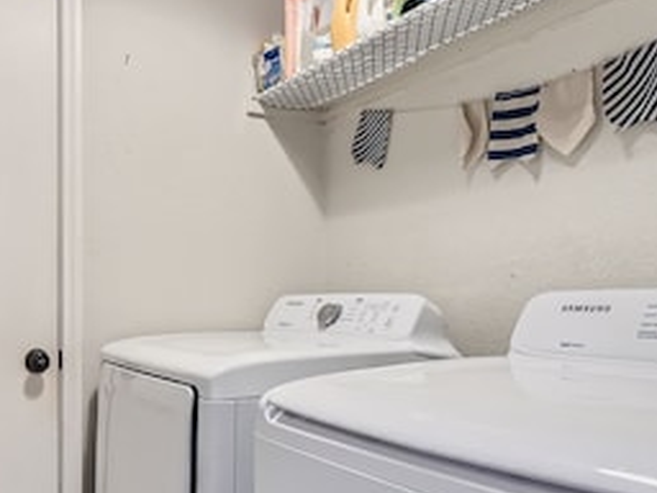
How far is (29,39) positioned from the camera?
167cm

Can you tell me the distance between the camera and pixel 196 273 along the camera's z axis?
6.35 feet

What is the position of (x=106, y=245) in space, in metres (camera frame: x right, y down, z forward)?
(-0.68, 0.00, 1.75)

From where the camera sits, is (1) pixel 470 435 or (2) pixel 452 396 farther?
(2) pixel 452 396

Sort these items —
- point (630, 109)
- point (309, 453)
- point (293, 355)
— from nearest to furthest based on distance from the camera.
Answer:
point (309, 453), point (293, 355), point (630, 109)

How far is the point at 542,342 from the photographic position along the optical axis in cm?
127

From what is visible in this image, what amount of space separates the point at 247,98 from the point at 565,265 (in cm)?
112

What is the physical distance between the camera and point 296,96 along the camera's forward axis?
209 cm

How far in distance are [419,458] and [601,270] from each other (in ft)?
3.00

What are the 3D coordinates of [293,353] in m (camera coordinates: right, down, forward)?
(-0.09, 0.22, 1.27)

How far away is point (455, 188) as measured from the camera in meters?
1.81

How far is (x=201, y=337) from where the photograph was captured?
169 centimetres

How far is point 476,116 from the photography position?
5.76 ft

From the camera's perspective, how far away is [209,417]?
1.11m

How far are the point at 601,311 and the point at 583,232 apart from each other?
0.34 metres

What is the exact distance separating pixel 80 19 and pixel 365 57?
2.71 ft

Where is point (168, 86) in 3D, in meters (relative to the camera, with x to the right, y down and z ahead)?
(-0.53, -0.50, 1.94)

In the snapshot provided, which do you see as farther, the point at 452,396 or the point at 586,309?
the point at 586,309

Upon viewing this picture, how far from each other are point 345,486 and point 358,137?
4.88ft

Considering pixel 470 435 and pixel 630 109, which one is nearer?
pixel 470 435

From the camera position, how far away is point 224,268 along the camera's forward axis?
200 centimetres

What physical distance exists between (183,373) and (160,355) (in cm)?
17

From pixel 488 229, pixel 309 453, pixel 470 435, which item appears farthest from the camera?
pixel 488 229
